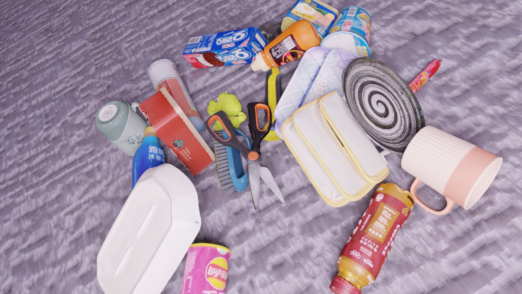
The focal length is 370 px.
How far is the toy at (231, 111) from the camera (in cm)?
78.5
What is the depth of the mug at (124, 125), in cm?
81.2
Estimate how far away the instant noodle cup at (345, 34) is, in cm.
74.5
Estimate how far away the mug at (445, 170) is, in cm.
54.8
